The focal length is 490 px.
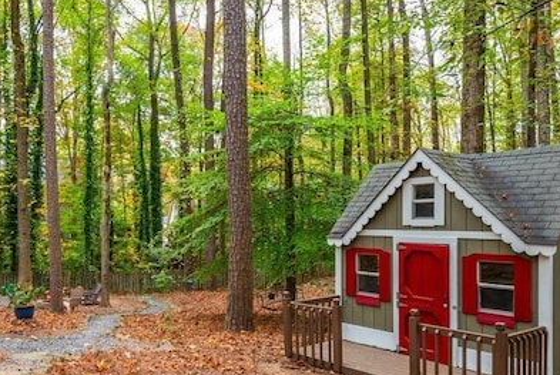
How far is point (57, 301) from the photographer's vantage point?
40.4ft

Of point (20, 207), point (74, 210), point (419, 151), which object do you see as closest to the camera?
point (419, 151)

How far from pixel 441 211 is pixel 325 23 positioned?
1984 cm

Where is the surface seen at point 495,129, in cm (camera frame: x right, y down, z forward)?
(961, -254, 2372)

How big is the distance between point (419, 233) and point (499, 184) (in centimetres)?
141

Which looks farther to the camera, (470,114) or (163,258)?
(163,258)

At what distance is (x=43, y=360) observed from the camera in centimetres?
687

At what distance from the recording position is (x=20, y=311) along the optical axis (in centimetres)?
1062

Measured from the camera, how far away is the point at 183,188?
12.4 m

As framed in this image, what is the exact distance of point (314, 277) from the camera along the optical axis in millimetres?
21046

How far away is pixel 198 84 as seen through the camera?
1118 inches

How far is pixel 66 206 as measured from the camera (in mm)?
23687

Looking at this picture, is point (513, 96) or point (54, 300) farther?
point (513, 96)

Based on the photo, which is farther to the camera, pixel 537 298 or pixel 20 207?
pixel 20 207

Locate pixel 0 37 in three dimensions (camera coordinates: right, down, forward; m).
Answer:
(-12.73, -6.82, 21.67)

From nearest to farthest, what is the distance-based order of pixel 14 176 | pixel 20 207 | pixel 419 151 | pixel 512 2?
1. pixel 512 2
2. pixel 419 151
3. pixel 20 207
4. pixel 14 176

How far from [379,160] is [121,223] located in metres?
13.5

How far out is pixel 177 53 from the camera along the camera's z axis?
783 inches

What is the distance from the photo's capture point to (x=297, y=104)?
38.6 feet

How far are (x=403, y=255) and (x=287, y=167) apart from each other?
4611mm

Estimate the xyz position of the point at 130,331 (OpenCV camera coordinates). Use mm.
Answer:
(-3353, 3229, 10450)

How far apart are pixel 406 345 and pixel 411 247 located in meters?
1.67

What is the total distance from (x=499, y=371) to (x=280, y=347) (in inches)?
155
